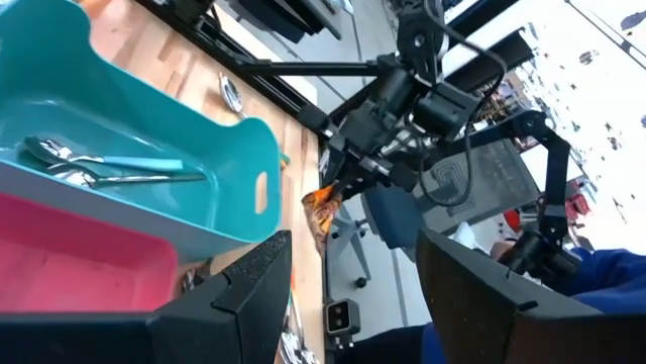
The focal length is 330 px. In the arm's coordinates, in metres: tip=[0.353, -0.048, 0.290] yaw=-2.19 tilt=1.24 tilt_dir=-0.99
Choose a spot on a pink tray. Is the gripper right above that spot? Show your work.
Pink tray: at (82, 266)
Going straight down, the gripper lands: below the image
Error right in the image ≈ -0.034 m
Error up in the image ≈ 0.089 m
Image right, in the arm's axes = (cos(yaw), sin(yaw)) = (cos(-2.19), sin(-2.19)) = (-0.580, -0.814)
Image up, in the arm's axes = (-sin(yaw), cos(yaw)) = (0.814, -0.580)
Move = error right × image right + error up × image up = -0.034 × (-0.580, -0.814) + 0.089 × (0.814, -0.580) = (0.092, -0.024) m
New position = tip + move = (0.353, -0.048) + (0.092, -0.024) = (0.445, -0.072) m
Length of the move = √(0.092² + (-0.024)²) = 0.095 m
Lined up (within 0.02 m)? 0.095 ≥ 0.02, so no
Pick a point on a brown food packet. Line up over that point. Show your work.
Brown food packet: at (321, 203)
Going straight down, the gripper lands: below the image
Error right in the image ≈ 0.175 m
Error up in the image ≈ 0.223 m
Image right, in the arm's axes = (cos(yaw), sin(yaw)) = (cos(-2.19), sin(-2.19)) = (-0.580, -0.814)
Image up, in the arm's axes = (-sin(yaw), cos(yaw)) = (0.814, -0.580)
Move = error right × image right + error up × image up = 0.175 × (-0.580, -0.814) + 0.223 × (0.814, -0.580) = (0.080, -0.272) m
New position = tip + move = (0.353, -0.048) + (0.080, -0.272) = (0.433, -0.320) m
Length of the move = √(0.080² + (-0.272)²) = 0.284 m
Lined up to begin with (within 0.02 m)? 0.284 ≥ 0.02, so no
